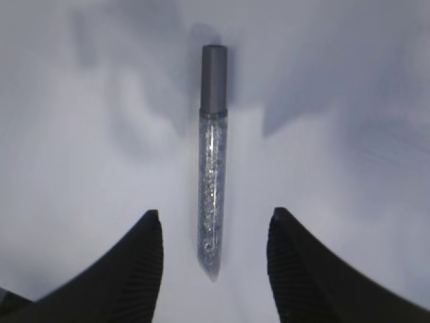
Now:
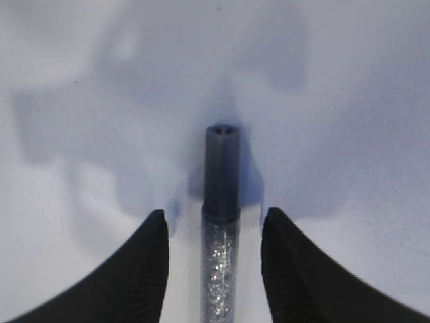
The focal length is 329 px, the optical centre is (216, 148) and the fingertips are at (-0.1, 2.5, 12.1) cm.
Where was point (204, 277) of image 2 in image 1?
[201, 163]
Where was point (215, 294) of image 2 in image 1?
[209, 176]
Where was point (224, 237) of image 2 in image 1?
[216, 130]
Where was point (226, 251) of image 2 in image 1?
[218, 140]
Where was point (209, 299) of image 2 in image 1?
[205, 180]
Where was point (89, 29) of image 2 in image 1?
out of view
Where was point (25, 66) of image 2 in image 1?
out of view
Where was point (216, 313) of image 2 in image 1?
[210, 192]
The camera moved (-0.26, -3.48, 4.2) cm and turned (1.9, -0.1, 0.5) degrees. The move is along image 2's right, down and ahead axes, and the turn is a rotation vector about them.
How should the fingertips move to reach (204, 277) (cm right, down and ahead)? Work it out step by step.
Match in image 1: (201, 163)
Lens distortion: small
Without the rotation = (201, 163) rotated by (-1.9, 0.1, -0.5) degrees = (202, 174)
Shift in y = 174 - 277 = -103 px
Pixels from centre = 174 - 148 = 26 px
Depth = (focal length * move down - pixels from centre * move ahead) / shift = (329 * (-3.48) - 26 * 4.2) / (-103) = (-1144.92 - 109.2) / (-103) = -1254.12 / (-103) = 12.2 cm
Right of the camera = (x - centre x) * depth / focal length = (204 - 216) * 12.2 / 329 = -0.4 cm
Down from the camera = (y - centre y) * depth / focal length = (277 - 148) * 12.2 / 329 = 4.8 cm
From the fingertips = (right, down, depth) - fingertips = (-0.4, 4.8, 12.2) - (-0.1, 2.5, 12.1) = (-0.3, 2.3, 0.1) cm
If I closed now, would that point be between the fingertips? no
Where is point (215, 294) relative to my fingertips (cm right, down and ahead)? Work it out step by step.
Match in image 1: (209, 176)
Lens distortion: small
Without the rotation = (209, 176) rotated by (-1.9, 0.1, -0.5) degrees = (210, 187)
Shift in y = 187 - 294 = -107 px
Pixels from centre = 187 - 148 = 39 px
Depth = (focal length * move down - pixels from centre * move ahead) / shift = (329 * (-3.48) - 39 * 4.2) / (-107) = (-1144.92 - 163.8) / (-107) = -1308.72 / (-107) = 12.2 cm
Right of the camera = (x - centre x) * depth / focal length = (215 - 216) * 12.2 / 329 = 0.0 cm
Down from the camera = (y - centre y) * depth / focal length = (294 - 148) * 12.2 / 329 = 5.4 cm
From the fingertips = (right, down, depth) - fingertips = (0.0, 5.4, 12.2) - (-0.1, 2.5, 12.1) = (0.1, 2.9, 0.1) cm
If I closed now, would that point be between the fingertips? no
